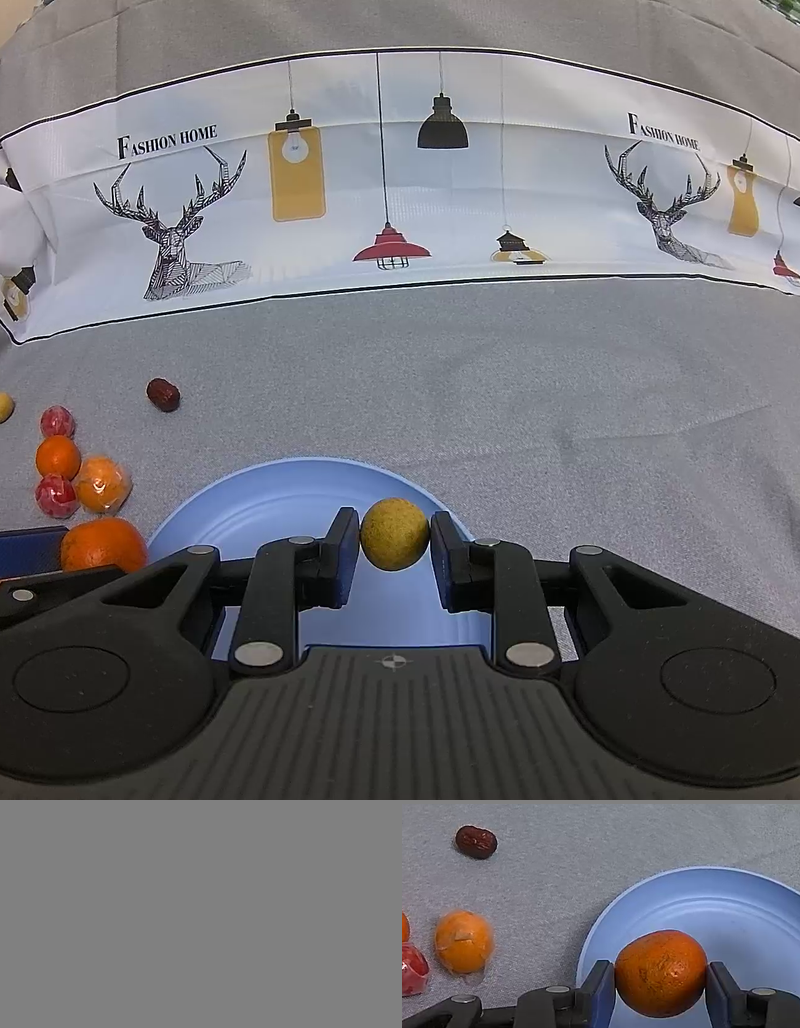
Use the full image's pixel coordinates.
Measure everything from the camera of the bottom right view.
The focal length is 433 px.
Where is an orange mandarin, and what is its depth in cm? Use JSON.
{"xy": [660, 973], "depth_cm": 14.3}
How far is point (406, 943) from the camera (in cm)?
22.0
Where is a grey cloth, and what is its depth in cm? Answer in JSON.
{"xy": [733, 804], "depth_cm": 40.5}
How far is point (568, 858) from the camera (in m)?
0.323
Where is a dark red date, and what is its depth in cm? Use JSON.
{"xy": [476, 842], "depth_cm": 29.7}
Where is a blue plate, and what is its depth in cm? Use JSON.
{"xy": [767, 909], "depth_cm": 31.1}
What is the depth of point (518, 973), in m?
0.252
